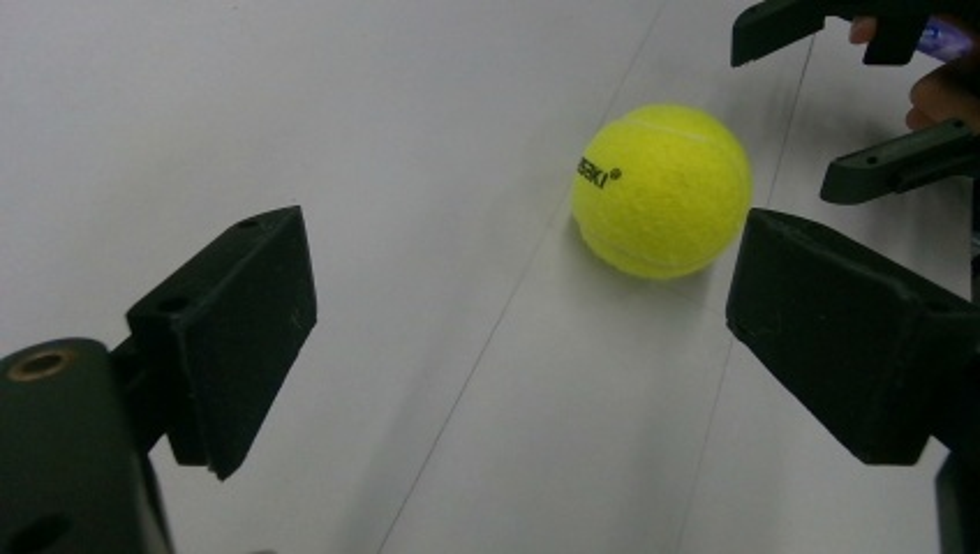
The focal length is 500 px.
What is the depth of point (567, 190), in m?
0.234
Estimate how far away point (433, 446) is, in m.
0.175
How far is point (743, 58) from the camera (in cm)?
23.5
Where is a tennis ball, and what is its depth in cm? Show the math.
Location: (662, 192)
Endpoints: (597, 255), (724, 127)
Apparent size = √((724 - 597)² + (255 - 127)²) = 180 px
Physical size ≈ 6.4 cm
Depth = focal length · physical size / apparent size = 500 · 6.4 / 180 = 17.8 cm
